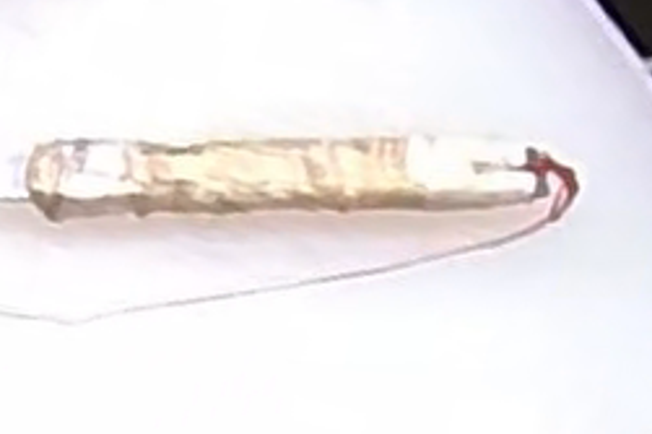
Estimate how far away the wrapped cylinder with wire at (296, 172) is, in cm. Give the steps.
Opposite edges: (23, 181), (570, 168)
Actual size ~ 15.1 cm
Size in the image = sqrt((570 - 23)**2 + (181 - 168)**2) = 547 px
Focal length ~ 1690 px
Distance from the camera = focal length * actual size / size in the image = 1690 * 15.1 / 547 = 46.7 cm
